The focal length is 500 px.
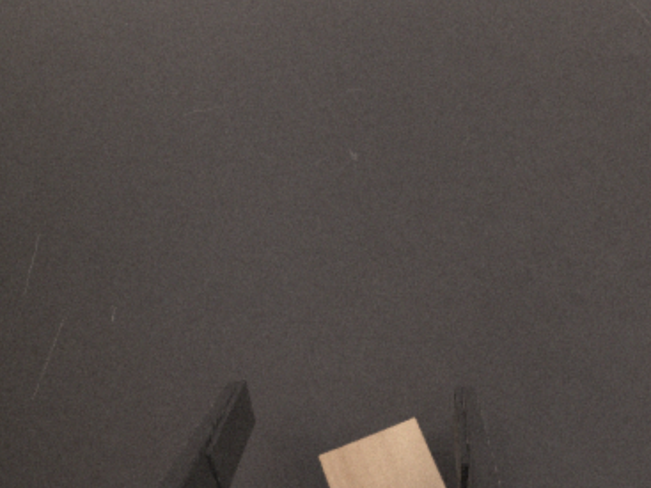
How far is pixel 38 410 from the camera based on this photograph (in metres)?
0.167

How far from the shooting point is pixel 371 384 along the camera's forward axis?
142 millimetres

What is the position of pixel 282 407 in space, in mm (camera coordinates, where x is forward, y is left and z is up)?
(145, 14, -48)

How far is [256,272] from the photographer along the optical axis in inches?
6.86

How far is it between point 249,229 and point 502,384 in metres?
0.105

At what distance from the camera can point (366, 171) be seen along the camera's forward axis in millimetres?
188

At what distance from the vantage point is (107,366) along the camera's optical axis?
0.555 feet

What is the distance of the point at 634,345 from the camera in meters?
0.126

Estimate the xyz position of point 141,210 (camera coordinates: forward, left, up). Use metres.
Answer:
(0.208, 0.080, 0.015)

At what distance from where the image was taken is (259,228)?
0.607 ft

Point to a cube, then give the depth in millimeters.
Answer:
(387, 487), 102 millimeters

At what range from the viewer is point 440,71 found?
21.2 centimetres
